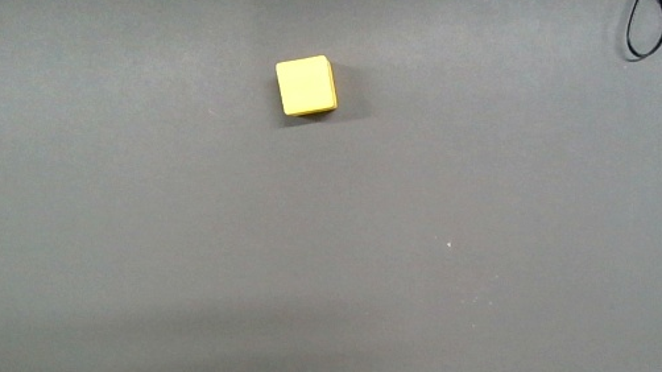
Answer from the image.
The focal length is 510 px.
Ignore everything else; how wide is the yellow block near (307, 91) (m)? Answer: ~0.053m.
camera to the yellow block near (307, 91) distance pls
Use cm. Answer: ~50.0cm.
